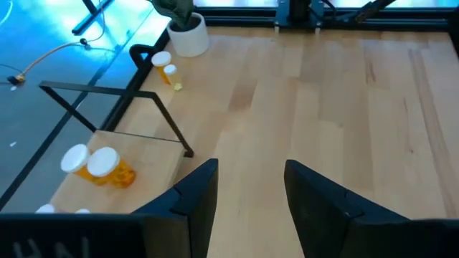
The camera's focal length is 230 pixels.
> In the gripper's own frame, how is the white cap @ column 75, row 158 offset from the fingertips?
It's 9.6 in to the left, 3.9 in down and 8.4 in forward.
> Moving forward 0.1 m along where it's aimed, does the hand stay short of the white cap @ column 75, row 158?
yep
